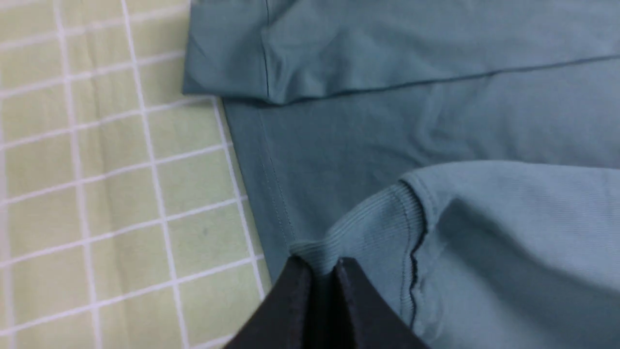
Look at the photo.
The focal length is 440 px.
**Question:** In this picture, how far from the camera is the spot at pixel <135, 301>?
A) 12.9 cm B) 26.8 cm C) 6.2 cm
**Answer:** B) 26.8 cm

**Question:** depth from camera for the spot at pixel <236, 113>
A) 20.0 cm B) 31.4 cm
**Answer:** B) 31.4 cm

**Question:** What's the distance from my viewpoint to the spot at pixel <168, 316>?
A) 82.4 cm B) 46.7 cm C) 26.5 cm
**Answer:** C) 26.5 cm

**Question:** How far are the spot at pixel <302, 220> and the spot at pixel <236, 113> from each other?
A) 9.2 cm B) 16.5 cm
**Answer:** A) 9.2 cm

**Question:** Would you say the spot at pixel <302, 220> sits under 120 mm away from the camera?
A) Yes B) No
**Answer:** B) No

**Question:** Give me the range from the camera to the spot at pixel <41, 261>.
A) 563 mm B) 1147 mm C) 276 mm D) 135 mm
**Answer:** C) 276 mm

